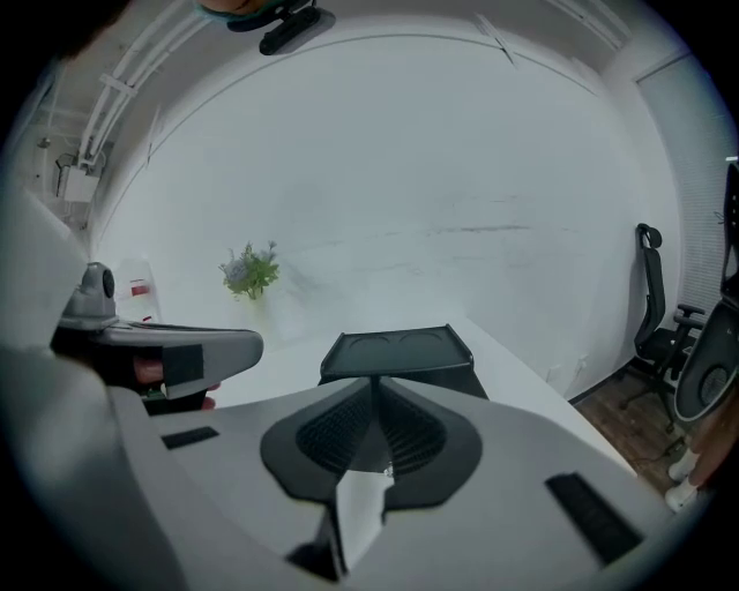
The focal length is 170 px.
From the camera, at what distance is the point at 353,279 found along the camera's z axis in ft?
1.782

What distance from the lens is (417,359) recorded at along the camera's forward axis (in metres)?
0.254

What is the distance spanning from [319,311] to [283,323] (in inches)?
6.12

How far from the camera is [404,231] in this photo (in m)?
0.503

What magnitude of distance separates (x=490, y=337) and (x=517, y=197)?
481 mm

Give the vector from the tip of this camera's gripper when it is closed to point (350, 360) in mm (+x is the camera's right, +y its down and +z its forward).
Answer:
(-30, 56, 166)

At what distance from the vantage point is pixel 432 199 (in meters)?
0.477

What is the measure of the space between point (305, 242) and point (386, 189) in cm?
30.2

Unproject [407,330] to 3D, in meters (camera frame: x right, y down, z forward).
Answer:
(0.071, 0.077, 0.354)

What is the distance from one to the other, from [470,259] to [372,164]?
0.425 m

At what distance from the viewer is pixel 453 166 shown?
0.450 meters

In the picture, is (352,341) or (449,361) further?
(352,341)

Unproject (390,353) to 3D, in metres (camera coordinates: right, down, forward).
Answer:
(0.030, 0.100, 0.281)

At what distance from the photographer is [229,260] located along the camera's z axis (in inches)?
22.07

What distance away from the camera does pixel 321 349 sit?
1.540 feet

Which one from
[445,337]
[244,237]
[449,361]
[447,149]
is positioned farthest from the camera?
[244,237]

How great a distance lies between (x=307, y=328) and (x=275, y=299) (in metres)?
0.156

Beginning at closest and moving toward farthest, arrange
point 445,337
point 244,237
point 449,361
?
point 449,361 < point 445,337 < point 244,237

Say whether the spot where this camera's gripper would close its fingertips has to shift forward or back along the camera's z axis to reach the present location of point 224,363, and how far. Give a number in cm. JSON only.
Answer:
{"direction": "back", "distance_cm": 2.6}

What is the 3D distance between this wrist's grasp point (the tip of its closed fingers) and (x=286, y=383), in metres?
0.327

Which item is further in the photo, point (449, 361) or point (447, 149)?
point (447, 149)

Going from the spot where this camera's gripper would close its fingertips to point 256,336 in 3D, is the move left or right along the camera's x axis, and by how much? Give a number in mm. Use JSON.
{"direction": "left", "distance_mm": 79}

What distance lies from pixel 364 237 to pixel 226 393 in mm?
549

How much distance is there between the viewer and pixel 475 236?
1.601 feet

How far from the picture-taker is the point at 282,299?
0.574m

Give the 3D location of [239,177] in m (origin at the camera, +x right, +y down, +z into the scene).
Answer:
(-0.507, -0.444, 0.495)
